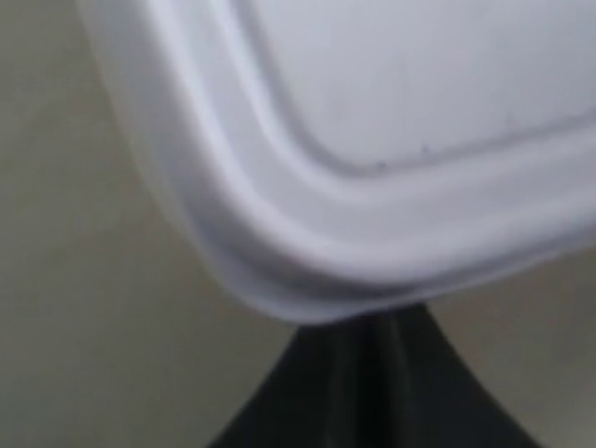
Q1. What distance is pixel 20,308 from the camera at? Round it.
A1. 15 centimetres

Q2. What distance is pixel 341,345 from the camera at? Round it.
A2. 10 centimetres

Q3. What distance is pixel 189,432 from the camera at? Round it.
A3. 15 centimetres

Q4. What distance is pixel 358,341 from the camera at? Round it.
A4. 10 centimetres

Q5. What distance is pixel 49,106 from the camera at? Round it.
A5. 15 centimetres

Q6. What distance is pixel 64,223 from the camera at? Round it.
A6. 15 centimetres

